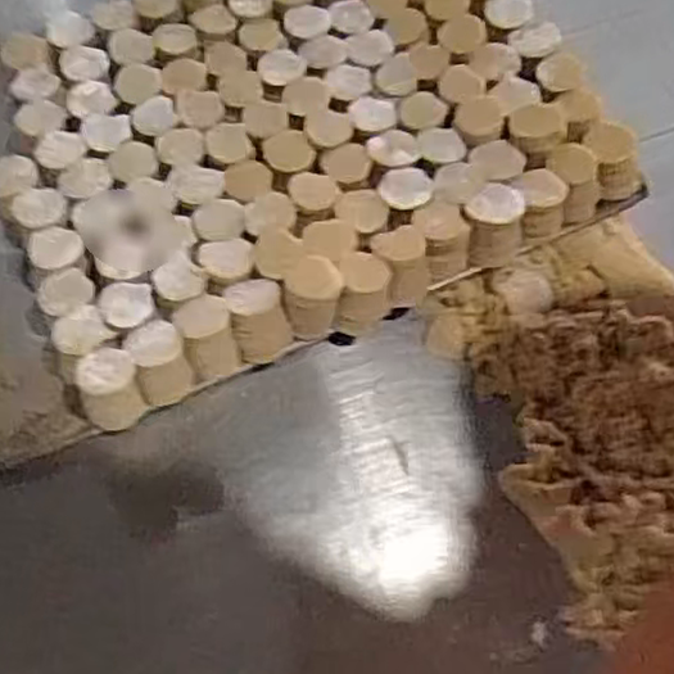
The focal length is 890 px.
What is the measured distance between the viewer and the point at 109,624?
1.556 ft

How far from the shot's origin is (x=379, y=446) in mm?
534

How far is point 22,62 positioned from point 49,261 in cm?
17.2

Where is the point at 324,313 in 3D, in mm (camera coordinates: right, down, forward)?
(-8, -14, 524)

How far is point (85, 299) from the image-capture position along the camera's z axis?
20.72 inches

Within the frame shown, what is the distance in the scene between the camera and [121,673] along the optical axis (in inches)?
18.31

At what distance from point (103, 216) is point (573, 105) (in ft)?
1.012

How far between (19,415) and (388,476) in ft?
0.724

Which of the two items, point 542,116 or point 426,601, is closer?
point 426,601

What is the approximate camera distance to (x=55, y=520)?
49.7 centimetres

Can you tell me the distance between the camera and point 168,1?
0.630 m

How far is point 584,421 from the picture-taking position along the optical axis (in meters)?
0.535

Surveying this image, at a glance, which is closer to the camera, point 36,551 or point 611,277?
point 36,551

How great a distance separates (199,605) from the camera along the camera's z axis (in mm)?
483

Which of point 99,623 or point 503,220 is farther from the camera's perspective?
point 503,220

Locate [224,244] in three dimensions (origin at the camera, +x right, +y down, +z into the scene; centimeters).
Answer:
(-6.9, -5.7, 54.1)

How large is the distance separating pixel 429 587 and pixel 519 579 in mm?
48

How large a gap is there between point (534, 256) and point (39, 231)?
314 millimetres

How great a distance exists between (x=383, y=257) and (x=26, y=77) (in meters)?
0.286

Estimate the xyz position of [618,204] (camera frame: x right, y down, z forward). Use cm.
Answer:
(18.3, -8.7, 59.7)

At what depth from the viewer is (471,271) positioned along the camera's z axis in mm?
567
